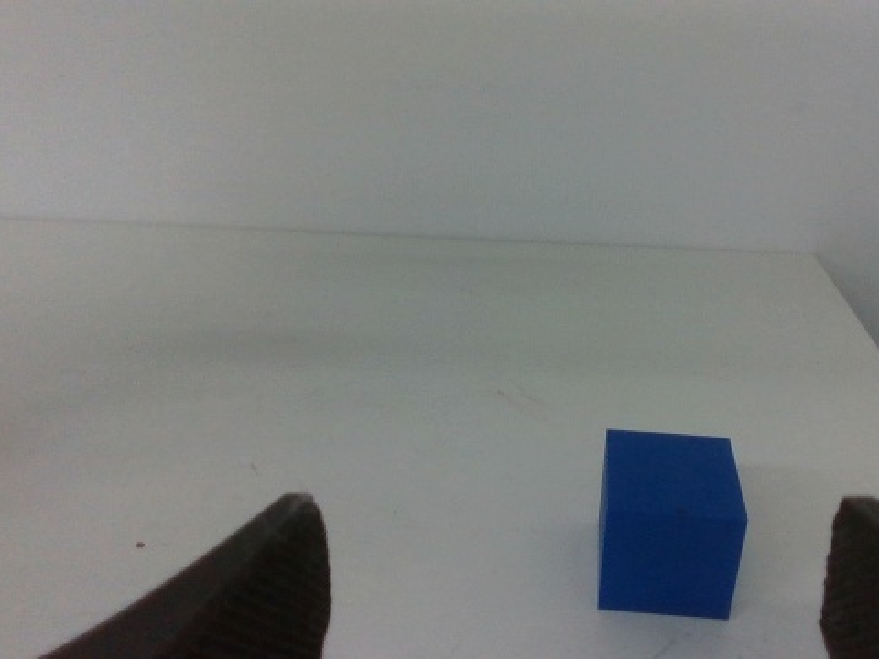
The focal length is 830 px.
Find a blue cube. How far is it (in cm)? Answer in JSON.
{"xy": [671, 500], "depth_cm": 29.2}
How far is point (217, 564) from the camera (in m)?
0.092
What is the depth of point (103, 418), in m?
0.416
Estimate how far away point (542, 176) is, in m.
0.628
